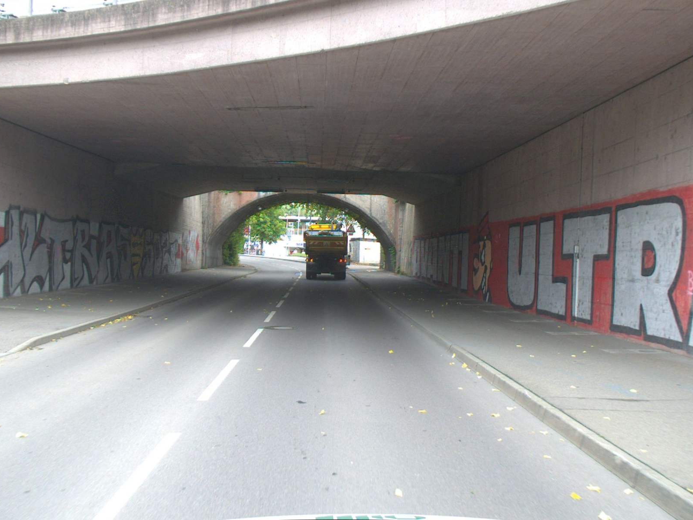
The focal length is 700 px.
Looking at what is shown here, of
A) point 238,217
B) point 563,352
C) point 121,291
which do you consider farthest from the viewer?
point 238,217

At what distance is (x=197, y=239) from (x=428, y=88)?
1441 inches

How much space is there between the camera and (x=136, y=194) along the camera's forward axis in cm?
3082

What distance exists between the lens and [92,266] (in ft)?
82.7

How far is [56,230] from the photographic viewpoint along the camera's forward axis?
2166cm

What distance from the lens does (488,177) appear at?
963 inches

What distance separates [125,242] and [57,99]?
15.0 metres

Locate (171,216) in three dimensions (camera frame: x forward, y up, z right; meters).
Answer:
(38.24, 2.26, -9.61)

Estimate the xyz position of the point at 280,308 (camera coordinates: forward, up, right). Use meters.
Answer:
(20.81, -1.37, -1.97)

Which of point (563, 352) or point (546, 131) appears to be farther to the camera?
point (546, 131)

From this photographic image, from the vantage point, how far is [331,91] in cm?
1381

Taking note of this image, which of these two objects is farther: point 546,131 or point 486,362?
point 546,131

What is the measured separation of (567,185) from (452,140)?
415 centimetres

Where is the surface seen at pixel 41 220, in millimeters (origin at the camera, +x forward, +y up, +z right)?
(20440, 1112, -8986)

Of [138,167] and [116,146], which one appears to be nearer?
[116,146]

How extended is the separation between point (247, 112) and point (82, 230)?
10.7 metres

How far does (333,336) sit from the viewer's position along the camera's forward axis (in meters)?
13.9

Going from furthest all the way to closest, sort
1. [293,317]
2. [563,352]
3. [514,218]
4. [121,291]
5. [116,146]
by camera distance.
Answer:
[121,291]
[116,146]
[514,218]
[293,317]
[563,352]

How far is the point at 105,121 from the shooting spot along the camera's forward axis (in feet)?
57.9

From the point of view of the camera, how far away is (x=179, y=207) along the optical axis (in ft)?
132

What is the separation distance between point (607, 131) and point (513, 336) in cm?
455

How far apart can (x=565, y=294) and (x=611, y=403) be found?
31.9ft

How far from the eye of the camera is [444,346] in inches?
499
